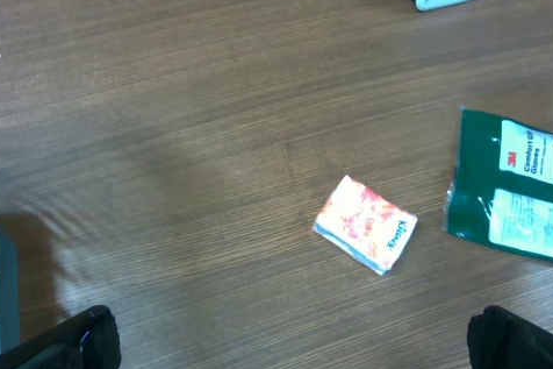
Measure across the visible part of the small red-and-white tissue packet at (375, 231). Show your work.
Real span ≈ 7.3 cm
Edges: (328, 201), (402, 248)
Span in pixels = √((402 − 328)² + (248 − 201)²) = 88 px
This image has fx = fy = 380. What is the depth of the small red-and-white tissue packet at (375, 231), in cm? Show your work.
Depth = focal length × real span ÷ span in pixels = 380 × 7.3 ÷ 88 = 31.5 cm
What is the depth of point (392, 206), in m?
0.324
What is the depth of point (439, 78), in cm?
40.6
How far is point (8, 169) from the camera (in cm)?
33.9
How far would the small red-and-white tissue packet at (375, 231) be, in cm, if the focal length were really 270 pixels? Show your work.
Depth = focal length × real span ÷ span in pixels = 270 × 7.3 ÷ 88 = 22.4 cm
